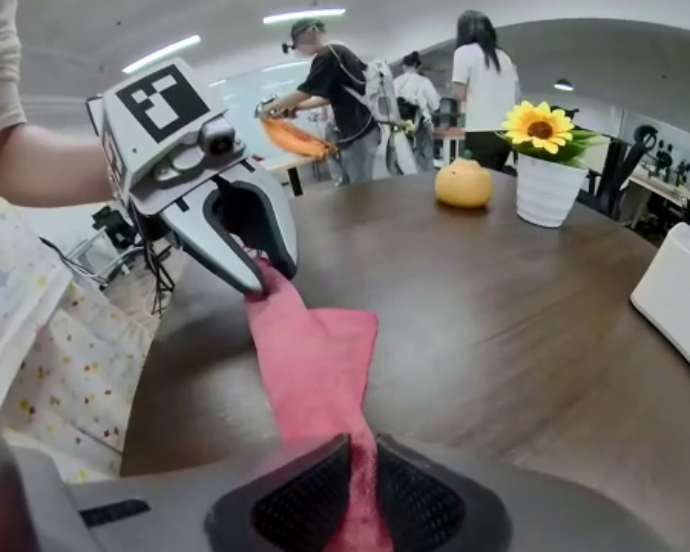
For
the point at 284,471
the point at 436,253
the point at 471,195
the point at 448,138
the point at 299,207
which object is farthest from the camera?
the point at 448,138

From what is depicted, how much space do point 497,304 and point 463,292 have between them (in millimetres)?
33

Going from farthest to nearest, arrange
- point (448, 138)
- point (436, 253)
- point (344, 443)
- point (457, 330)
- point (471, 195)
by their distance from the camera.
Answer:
1. point (448, 138)
2. point (471, 195)
3. point (436, 253)
4. point (457, 330)
5. point (344, 443)

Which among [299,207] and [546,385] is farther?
[299,207]

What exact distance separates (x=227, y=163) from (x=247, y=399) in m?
0.190

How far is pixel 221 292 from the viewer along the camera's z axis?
0.873ft

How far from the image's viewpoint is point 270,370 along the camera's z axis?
150 mm

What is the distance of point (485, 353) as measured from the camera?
14.0 cm

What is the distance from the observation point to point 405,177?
0.585 m

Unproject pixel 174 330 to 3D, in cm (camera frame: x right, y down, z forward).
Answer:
(-19.2, 5.2, 22.5)

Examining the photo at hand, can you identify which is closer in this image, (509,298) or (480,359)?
(480,359)

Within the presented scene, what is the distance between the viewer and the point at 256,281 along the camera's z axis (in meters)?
0.178

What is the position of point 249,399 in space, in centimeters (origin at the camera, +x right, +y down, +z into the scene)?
(-6.9, 8.3, 14.2)

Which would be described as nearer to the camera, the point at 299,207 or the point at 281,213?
the point at 281,213

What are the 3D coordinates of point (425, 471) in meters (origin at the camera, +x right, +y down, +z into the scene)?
(0.026, 0.063, 0.056)

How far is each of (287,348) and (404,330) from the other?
0.089m

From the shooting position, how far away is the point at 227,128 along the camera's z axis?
0.532ft

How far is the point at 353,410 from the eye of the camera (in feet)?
0.395

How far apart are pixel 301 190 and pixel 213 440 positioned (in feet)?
6.412

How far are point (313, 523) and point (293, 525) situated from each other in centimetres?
1.6

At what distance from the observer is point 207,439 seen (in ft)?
0.393

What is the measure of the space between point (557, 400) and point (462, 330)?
0.085 metres

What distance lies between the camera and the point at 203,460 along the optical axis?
10.7 cm
